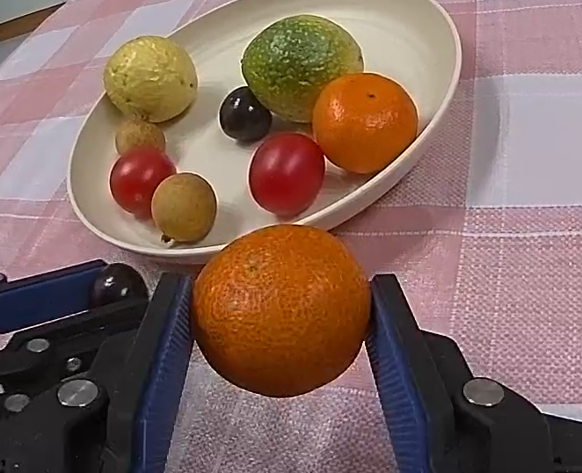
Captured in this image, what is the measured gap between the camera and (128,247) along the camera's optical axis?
0.644 feet

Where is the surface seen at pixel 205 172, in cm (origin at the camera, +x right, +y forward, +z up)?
(-4.0, 24.9, 2.9)

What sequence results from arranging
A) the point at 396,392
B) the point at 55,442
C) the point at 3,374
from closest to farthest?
1. the point at 55,442
2. the point at 396,392
3. the point at 3,374

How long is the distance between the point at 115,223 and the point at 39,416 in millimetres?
168

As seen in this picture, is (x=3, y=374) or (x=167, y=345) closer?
(x=167, y=345)

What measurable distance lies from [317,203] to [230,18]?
0.521 ft

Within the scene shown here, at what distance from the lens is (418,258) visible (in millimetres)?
185

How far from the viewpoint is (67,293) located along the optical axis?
193 mm

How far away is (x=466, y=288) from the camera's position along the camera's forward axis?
0.171 m

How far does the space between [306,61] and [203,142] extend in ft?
0.257

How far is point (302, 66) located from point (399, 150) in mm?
53

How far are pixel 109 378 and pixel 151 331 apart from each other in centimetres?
1.4

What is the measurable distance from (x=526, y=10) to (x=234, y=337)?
242mm

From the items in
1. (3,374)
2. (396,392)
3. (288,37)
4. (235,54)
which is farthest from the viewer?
(235,54)

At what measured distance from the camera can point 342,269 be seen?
0.367 ft

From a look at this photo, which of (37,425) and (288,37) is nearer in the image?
(37,425)

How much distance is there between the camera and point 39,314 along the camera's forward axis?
18.8 centimetres

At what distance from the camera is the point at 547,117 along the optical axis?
20.2 cm

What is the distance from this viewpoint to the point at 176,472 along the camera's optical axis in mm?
164

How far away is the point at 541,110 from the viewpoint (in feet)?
0.673

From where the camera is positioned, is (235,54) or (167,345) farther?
(235,54)

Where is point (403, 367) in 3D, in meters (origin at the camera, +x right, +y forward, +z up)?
(0.019, 0.091, -0.023)

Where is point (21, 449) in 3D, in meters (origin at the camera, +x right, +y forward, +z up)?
(-0.038, 0.067, -0.032)
